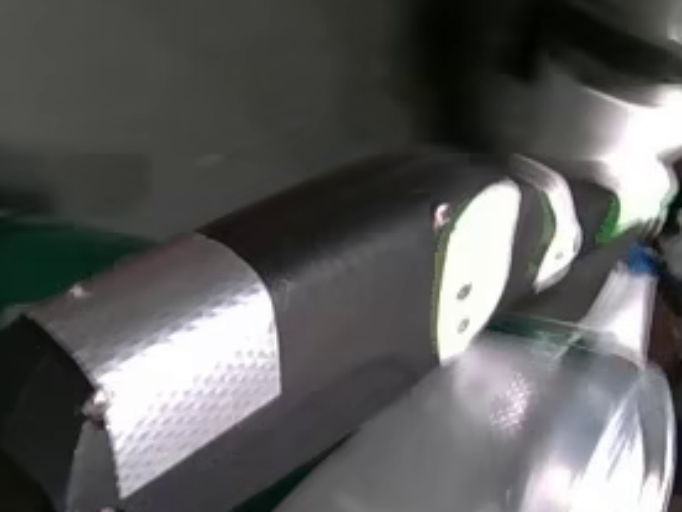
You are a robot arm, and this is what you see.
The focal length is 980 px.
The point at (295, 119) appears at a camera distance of 27.7 centimeters.
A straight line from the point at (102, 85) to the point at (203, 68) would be 3.4 centimeters long.
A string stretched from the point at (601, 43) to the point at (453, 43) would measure 5.3 centimeters.
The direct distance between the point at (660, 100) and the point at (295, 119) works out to 12.2 centimeters.
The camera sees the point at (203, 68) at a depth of 24.2 centimeters.
